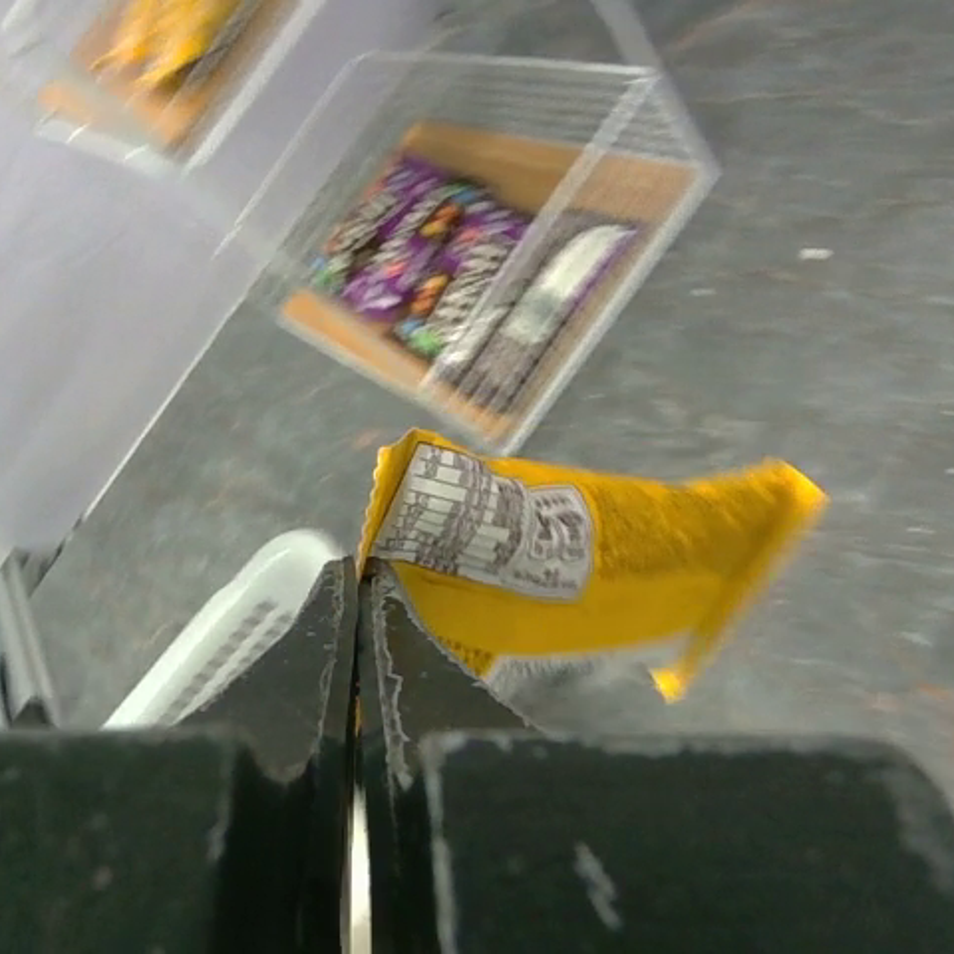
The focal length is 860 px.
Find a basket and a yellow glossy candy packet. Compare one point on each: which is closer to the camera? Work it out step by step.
Basket: at (567, 134), depth: about 57.6 cm
Yellow glossy candy packet: at (573, 565), depth: about 16.4 cm
Compare the depths: 16.4 < 57.6
Answer: yellow glossy candy packet
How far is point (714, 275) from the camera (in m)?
0.45
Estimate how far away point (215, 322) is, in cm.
80.0
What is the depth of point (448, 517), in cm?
14.3
